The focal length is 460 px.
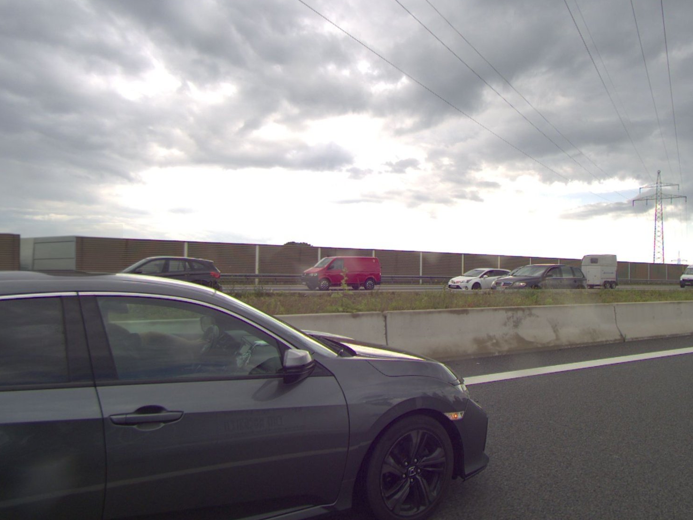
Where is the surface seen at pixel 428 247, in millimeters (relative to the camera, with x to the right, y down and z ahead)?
(7592, -1058, 42066)

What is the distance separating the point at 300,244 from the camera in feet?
118

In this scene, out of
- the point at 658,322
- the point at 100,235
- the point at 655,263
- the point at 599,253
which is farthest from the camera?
the point at 655,263

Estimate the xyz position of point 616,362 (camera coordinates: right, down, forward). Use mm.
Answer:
(4323, 1571, 7220)

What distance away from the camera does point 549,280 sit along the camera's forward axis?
12.7 meters

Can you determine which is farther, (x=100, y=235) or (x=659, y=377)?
(x=100, y=235)

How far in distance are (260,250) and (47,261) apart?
13.1 m

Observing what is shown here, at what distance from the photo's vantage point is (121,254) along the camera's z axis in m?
30.2

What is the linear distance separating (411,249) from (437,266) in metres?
3.36

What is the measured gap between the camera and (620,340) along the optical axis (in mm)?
9362

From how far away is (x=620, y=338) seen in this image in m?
9.55

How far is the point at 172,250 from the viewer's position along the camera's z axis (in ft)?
104

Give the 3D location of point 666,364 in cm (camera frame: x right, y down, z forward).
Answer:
(509, 159, 714)

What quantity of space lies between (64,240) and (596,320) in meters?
29.5

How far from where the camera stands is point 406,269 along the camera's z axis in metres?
40.7

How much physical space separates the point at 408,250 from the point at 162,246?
2017cm

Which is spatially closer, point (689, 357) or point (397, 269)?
point (689, 357)

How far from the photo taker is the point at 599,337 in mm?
9498

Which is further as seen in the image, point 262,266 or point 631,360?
point 262,266

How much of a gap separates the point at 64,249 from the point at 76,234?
3.62ft

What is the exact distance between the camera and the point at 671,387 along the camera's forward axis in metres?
5.74

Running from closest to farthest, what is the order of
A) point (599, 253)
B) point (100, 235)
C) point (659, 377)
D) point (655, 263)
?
point (659, 377) < point (100, 235) < point (599, 253) < point (655, 263)

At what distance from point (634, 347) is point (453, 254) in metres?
35.4
